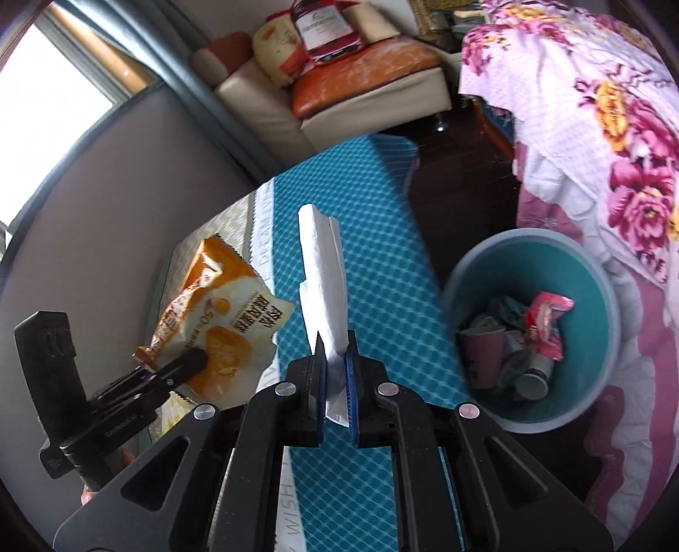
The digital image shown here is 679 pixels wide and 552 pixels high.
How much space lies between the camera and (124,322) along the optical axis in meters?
0.482

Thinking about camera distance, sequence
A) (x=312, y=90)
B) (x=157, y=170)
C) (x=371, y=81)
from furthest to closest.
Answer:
(x=312, y=90) → (x=371, y=81) → (x=157, y=170)

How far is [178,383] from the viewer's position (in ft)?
0.505

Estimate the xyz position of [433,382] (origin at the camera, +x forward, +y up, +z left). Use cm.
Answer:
(19.7, -9.2, -8.3)

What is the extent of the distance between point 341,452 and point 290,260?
241mm

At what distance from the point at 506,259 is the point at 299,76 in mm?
1282

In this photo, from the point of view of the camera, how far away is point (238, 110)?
83.2cm

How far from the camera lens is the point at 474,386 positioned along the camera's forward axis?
314 mm

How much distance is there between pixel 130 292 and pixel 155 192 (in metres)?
0.344

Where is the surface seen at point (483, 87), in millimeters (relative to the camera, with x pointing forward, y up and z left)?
(423, 441, -351)

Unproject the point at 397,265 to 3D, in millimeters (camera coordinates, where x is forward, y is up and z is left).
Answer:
(264, 9, -64)

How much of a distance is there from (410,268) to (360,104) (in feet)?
2.944

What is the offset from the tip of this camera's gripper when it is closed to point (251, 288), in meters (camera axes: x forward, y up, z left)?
(0.053, 0.026, 0.061)

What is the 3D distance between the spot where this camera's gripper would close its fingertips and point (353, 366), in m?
0.039

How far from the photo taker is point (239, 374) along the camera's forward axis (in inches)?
7.59

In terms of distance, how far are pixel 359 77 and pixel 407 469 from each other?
43.43 inches

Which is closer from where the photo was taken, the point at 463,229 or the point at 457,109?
the point at 463,229

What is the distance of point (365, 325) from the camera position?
9.93 inches

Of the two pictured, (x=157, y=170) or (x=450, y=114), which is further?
(x=450, y=114)

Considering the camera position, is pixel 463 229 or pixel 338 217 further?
pixel 463 229

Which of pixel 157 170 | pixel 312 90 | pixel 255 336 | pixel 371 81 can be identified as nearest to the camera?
pixel 255 336

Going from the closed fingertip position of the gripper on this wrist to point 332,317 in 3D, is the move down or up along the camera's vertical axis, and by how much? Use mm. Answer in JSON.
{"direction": "up", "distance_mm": 18}

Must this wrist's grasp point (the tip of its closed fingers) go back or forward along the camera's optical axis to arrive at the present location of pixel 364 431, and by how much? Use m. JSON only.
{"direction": "back", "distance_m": 0.066}

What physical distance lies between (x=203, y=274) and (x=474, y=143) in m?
1.210

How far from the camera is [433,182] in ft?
3.207

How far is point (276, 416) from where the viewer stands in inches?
2.51

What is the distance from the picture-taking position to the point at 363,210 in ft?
1.061
